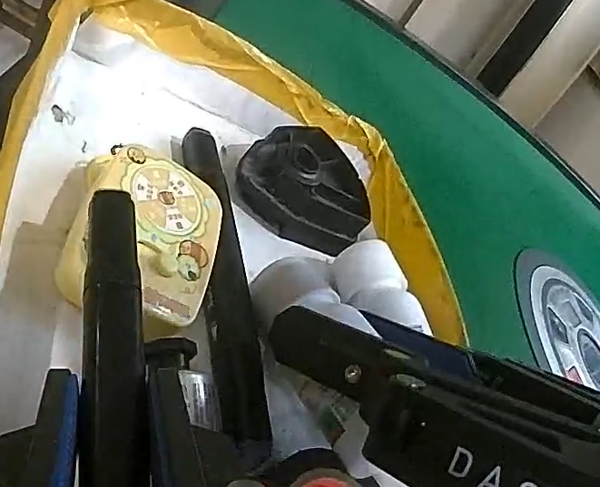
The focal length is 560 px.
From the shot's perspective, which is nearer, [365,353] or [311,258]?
[365,353]

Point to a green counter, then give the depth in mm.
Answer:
(454, 117), 527 mm

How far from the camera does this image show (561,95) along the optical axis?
1839mm

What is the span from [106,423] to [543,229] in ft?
1.545

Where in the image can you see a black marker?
(110, 416)

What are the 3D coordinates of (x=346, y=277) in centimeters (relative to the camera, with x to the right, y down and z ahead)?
(1.8, 1.3, 21.9)

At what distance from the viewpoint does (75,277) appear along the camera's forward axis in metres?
0.142

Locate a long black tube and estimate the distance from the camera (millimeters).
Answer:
(224,271), 184 millimeters

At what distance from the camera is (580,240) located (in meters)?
0.556

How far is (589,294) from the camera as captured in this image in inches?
18.63

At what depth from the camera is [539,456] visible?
0.095 m

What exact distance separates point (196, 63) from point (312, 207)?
7.9cm

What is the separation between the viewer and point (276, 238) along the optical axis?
0.232m

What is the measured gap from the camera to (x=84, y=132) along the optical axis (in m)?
0.188

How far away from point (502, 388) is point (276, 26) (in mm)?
332

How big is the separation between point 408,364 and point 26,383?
98 millimetres

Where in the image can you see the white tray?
(45,121)

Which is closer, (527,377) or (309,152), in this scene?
(527,377)

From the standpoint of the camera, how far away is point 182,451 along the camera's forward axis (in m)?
0.089

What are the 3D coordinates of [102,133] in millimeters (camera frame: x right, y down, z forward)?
(-71, -41, 194)

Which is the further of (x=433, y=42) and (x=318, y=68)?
(x=433, y=42)

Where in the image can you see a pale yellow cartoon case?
(147,236)
